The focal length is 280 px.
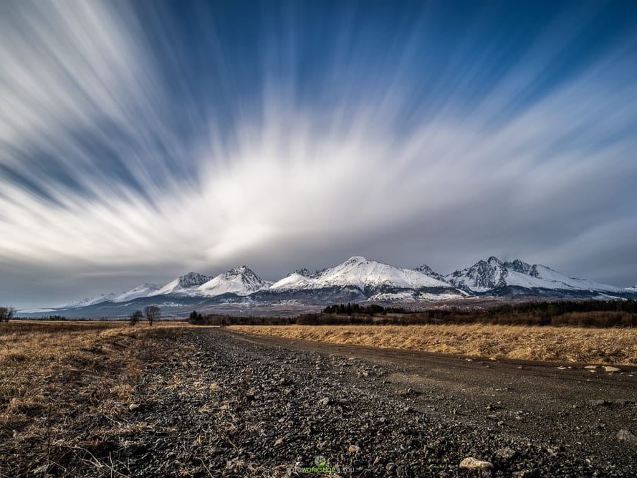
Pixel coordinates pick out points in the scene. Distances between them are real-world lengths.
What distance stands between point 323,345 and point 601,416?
74.0 ft

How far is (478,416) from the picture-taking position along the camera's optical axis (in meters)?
6.92

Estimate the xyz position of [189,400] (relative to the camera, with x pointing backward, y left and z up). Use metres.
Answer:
(-8.39, 3.85, -4.91)

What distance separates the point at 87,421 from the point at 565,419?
434 inches

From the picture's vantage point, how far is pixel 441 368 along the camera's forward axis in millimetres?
13181

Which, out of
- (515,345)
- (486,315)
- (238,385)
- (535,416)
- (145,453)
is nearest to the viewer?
(145,453)

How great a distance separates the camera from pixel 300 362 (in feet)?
53.0

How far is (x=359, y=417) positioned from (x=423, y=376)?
5.94 m

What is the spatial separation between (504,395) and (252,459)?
7832 millimetres

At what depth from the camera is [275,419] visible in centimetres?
685

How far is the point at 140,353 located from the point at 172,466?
52.7ft

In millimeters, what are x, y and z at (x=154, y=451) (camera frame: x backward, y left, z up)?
(-5249, 3064, -4023)

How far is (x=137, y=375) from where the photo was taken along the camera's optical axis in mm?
11737

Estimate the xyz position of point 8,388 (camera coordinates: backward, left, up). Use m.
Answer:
(-7.61, 8.36, -4.10)

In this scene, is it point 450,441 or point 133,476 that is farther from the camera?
point 450,441

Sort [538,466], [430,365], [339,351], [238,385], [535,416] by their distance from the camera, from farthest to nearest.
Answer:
[339,351], [430,365], [238,385], [535,416], [538,466]

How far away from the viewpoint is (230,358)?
17.7 meters

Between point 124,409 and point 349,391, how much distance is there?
655cm

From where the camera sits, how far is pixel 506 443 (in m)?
5.24

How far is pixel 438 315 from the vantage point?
223ft

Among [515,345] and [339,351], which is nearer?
[515,345]

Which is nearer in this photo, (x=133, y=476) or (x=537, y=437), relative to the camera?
(x=133, y=476)

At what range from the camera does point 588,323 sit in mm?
32560
